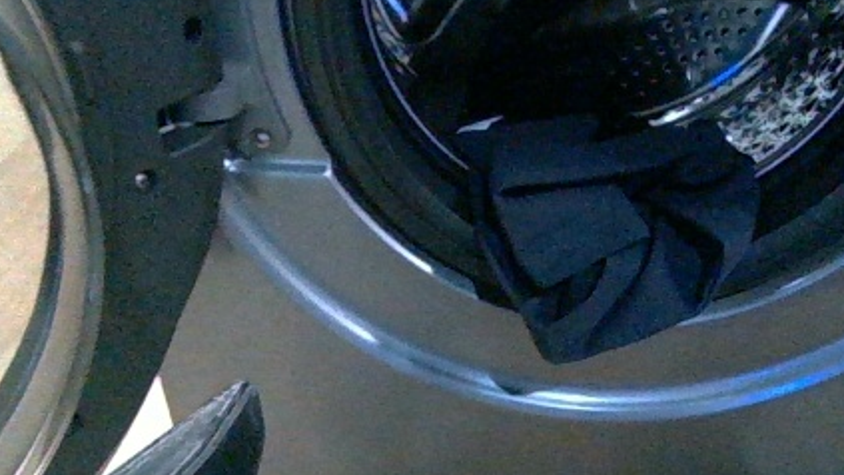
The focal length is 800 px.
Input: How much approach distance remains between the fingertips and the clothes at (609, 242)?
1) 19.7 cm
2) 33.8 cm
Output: 2
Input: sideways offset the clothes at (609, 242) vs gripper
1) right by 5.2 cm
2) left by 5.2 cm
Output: 1
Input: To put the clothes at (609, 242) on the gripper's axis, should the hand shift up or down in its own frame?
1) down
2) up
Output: 1
